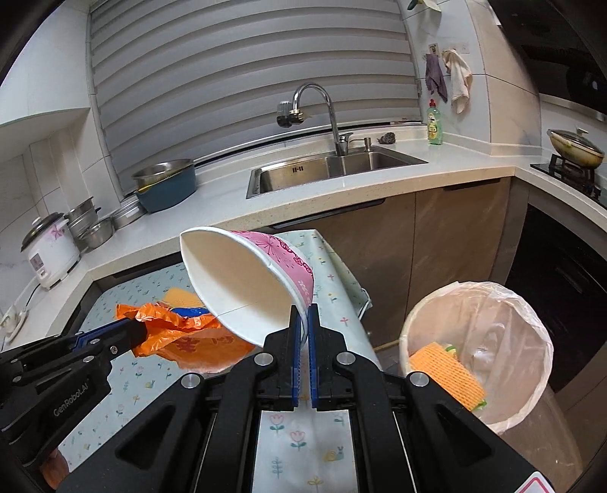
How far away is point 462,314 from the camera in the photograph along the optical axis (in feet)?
1.13

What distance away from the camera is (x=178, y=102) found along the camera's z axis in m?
0.80

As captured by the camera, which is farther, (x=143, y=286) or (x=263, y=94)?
(x=263, y=94)

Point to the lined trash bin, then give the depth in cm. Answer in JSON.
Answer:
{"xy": [482, 341], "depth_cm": 32.9}

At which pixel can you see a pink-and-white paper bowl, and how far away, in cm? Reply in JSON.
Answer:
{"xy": [242, 280], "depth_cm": 13.5}

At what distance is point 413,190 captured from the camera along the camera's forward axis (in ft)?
1.83

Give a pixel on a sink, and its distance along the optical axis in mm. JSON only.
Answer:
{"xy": [334, 167], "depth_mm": 963}

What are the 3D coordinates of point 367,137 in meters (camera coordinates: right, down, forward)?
(0.272, -0.513, 0.915)

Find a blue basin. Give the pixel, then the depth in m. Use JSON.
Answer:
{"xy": [166, 189], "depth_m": 0.735}

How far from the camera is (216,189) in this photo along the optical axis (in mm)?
814

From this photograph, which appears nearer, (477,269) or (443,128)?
(477,269)

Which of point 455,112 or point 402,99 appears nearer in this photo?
point 455,112

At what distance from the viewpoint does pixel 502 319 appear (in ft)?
0.94

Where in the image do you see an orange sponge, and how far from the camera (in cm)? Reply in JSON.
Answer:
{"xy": [444, 368], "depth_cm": 26.7}

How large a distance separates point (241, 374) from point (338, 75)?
1.21m

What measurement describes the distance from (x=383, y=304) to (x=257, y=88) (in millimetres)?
1043

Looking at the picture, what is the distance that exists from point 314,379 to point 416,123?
1354 millimetres

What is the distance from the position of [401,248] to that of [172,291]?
617 millimetres

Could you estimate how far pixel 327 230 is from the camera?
59.2 cm

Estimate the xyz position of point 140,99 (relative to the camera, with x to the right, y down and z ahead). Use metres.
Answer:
(-0.786, -0.743, 0.729)

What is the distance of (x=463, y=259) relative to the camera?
76.1cm

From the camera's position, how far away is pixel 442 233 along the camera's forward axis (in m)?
0.67

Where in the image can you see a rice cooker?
(47, 250)
